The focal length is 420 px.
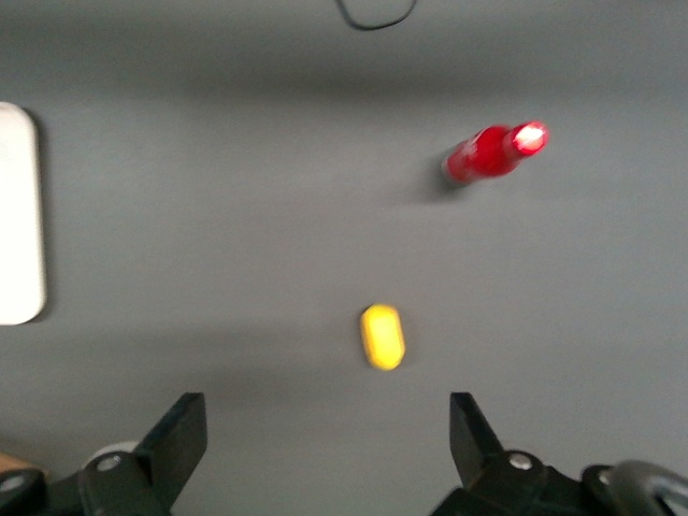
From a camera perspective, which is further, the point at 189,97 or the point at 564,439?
the point at 564,439

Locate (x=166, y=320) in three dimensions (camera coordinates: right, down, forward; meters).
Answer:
(-0.230, 0.078, 0.520)

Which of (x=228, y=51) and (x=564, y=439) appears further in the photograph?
(x=564, y=439)

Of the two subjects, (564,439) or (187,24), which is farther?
(564,439)

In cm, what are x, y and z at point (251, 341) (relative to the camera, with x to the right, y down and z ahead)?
(-12.5, 10.6, 52.9)

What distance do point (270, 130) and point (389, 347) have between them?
0.302 m

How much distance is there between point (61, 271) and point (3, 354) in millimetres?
128

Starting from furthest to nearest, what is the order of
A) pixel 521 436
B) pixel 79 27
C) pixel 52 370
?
pixel 521 436
pixel 52 370
pixel 79 27

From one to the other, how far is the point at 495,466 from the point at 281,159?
46.4cm

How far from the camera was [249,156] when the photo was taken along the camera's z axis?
506mm

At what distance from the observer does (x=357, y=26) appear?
499mm

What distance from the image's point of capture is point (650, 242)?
1.807 feet

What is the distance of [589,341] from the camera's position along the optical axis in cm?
55.9

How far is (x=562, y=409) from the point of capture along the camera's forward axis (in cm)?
56.6

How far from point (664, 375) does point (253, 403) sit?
566 millimetres

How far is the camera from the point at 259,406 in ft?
1.766

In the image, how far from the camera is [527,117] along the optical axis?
0.524 m

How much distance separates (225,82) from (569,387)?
600 millimetres

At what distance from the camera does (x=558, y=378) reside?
22.11 inches

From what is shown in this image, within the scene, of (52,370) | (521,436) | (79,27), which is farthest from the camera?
(521,436)

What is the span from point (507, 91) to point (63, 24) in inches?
21.15

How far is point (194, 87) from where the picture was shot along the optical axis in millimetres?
494

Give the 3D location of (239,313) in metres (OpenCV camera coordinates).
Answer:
(-0.139, 0.069, 0.525)
